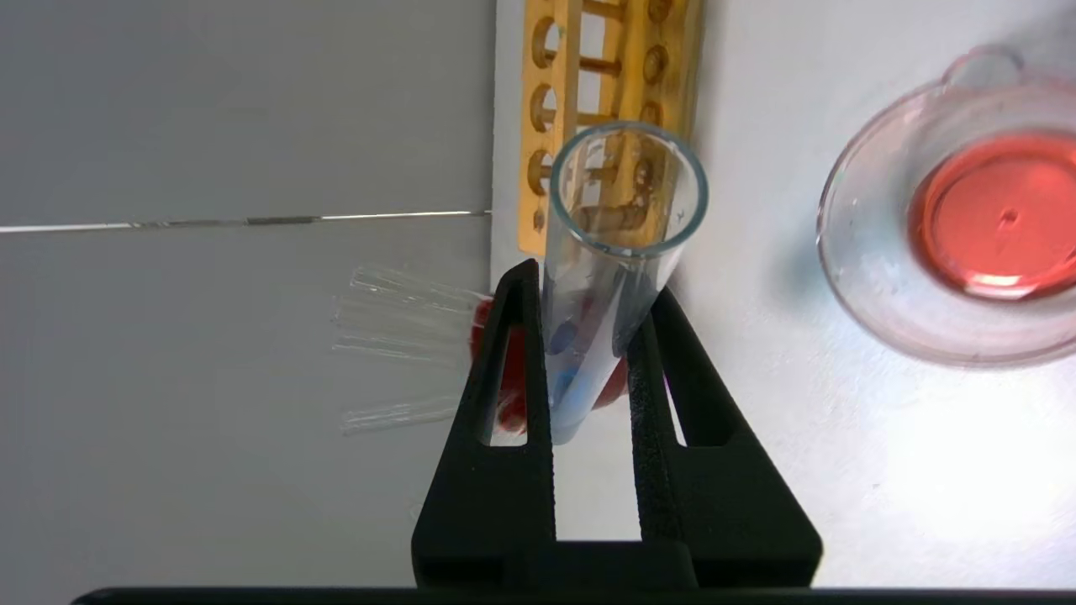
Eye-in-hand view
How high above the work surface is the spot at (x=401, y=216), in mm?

79

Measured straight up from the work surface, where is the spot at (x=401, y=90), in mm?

75

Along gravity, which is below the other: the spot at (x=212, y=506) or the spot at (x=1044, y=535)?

spot at (x=1044, y=535)

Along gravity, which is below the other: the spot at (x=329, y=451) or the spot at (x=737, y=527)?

spot at (x=329, y=451)

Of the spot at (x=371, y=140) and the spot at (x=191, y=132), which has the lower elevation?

spot at (x=371, y=140)

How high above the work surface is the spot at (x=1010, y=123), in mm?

0

